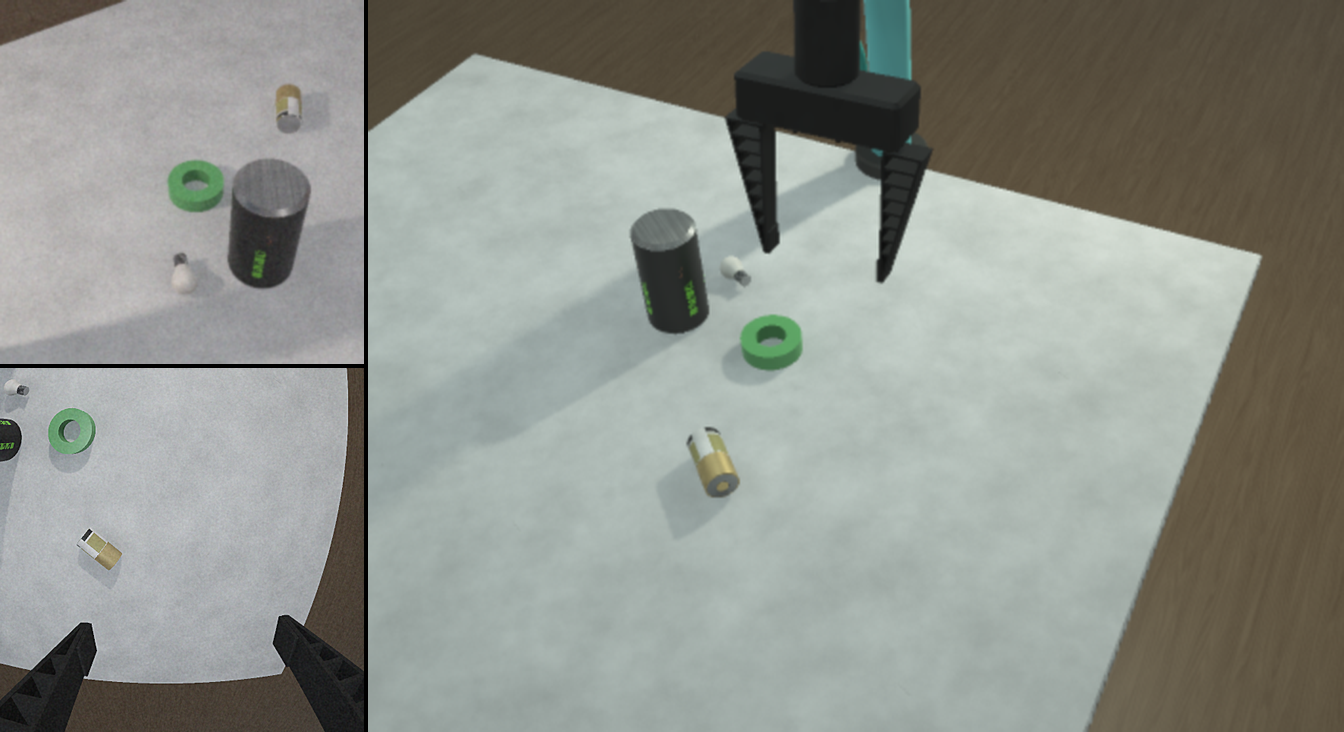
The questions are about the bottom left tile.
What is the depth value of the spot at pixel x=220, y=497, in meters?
0.339 m

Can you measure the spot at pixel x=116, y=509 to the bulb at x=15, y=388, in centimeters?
24.1 cm

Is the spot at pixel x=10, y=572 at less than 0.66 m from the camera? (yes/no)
yes

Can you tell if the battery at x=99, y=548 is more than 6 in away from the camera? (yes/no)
yes

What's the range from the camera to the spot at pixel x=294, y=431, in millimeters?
305 mm

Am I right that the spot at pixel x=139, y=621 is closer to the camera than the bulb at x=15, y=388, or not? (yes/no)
no

